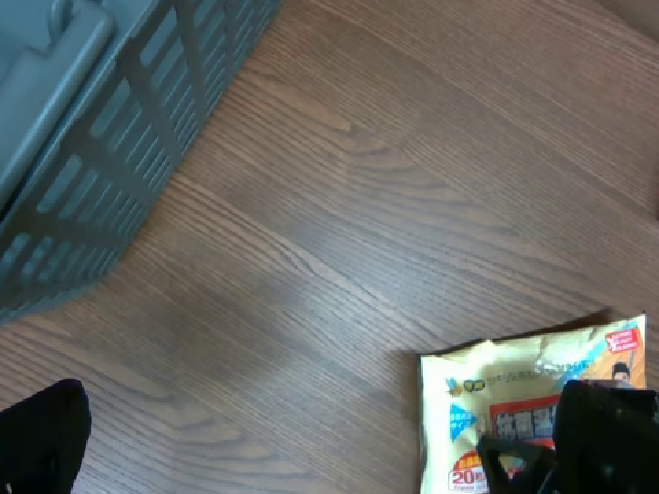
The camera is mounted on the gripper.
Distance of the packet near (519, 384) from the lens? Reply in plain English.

The packet near (519, 384) is at a depth of 0.406 metres.

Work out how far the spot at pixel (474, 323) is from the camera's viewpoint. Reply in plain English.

From where the picture was taken, the spot at pixel (474, 323) is about 0.413 metres away.

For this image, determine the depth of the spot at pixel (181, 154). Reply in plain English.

The scene depth at the spot at pixel (181, 154) is 0.334 metres.

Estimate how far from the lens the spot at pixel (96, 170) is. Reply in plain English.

The image puts the spot at pixel (96, 170) at a depth of 0.194 metres.

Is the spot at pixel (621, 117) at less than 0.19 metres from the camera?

No

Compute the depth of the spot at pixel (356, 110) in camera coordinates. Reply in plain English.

From the lens, the spot at pixel (356, 110) is about 0.413 metres away.

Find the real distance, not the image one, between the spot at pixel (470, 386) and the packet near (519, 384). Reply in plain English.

distance from the spot at pixel (470, 386) to the packet near (519, 384) is roughly 0.047 metres

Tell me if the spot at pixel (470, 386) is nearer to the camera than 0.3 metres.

No

